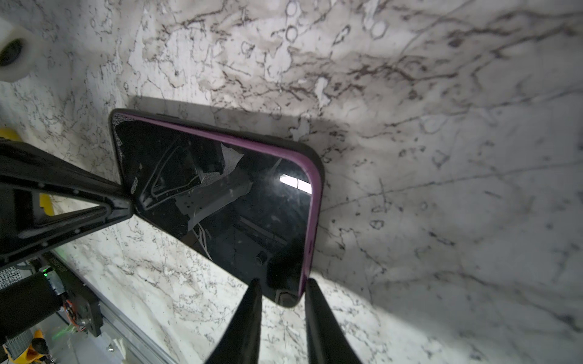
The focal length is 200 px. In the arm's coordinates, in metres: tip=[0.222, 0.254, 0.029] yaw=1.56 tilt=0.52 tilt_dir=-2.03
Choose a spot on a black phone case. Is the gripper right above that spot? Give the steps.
Black phone case: at (320, 169)
Spot straight below the gripper: (287, 281)
Gap right in the image: about 0.012 m
Gap up in the image: about 0.054 m
Image right, in the arm's axes = (cos(yaw), sin(yaw)) = (cos(1.56), sin(1.56)) = (0.011, 1.000)
Image up, in the arm's axes = (-sin(yaw), cos(yaw)) = (-1.000, 0.011)
Move = gap right * image right + gap up * image up = 0.012 * (0.011, 1.000) + 0.054 * (-1.000, 0.011) = (-0.054, 0.013) m
Goal = tip + move = (0.222, 0.254) + (-0.054, 0.013) = (0.168, 0.267) m
Distance to move = sqrt((-0.054)^2 + 0.013^2) = 0.056 m
Lined up (within 0.02 m)? 0.056 >= 0.02, so no
